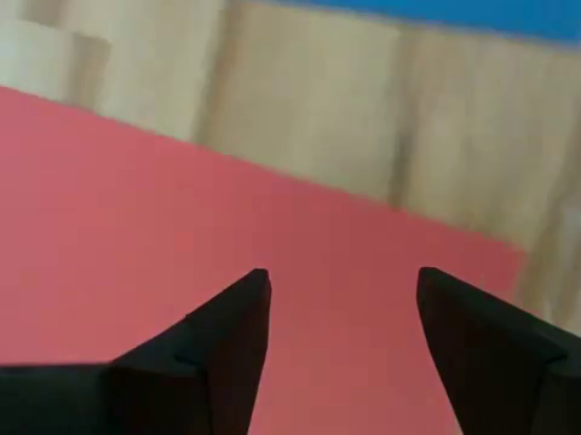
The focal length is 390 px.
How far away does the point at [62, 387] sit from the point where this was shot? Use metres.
0.035 metres
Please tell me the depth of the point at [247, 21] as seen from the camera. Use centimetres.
14.5 centimetres
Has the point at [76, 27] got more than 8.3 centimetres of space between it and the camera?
yep
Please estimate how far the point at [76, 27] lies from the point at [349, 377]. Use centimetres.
17.5 centimetres
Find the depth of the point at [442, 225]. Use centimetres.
13.5 centimetres
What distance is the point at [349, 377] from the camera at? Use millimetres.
147 millimetres
